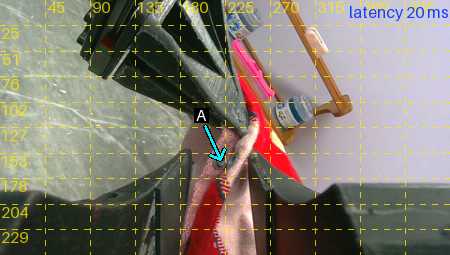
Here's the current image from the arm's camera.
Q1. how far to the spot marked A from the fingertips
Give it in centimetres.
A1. Something like 2.0 cm.

